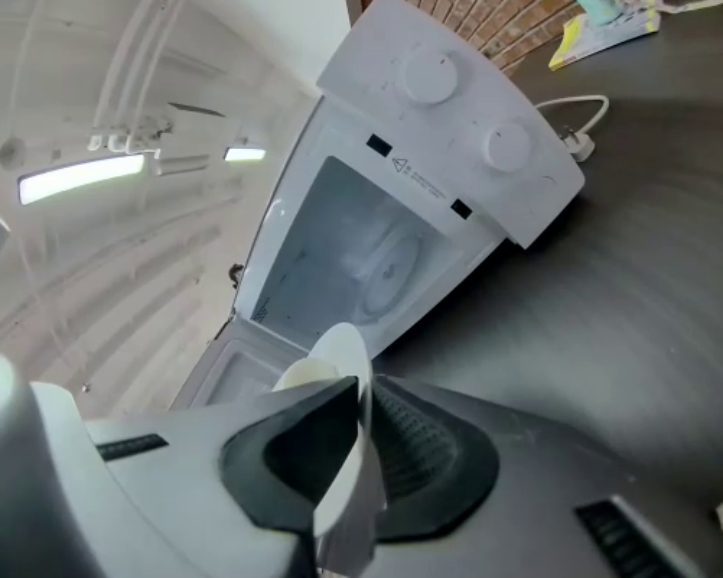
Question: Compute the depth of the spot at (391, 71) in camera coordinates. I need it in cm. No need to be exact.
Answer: Along the camera's viewing axis, the spot at (391, 71) is 11 centimetres out.

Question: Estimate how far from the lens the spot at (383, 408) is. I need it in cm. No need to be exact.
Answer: From the lens, the spot at (383, 408) is about 10 centimetres away.

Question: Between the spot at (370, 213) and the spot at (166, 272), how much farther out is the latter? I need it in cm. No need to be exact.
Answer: Subtracting the depth of the spot at (370, 213) from that of the spot at (166, 272) gives 295 centimetres.

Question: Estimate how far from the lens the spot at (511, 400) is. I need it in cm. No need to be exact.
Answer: The spot at (511, 400) lies at roughly 15 centimetres from the camera.

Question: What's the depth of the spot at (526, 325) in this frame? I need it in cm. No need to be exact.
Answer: The spot at (526, 325) lies at roughly 17 centimetres from the camera.

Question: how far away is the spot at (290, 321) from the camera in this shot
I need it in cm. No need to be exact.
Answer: Looking through the camera, the spot at (290, 321) is about 39 centimetres away.

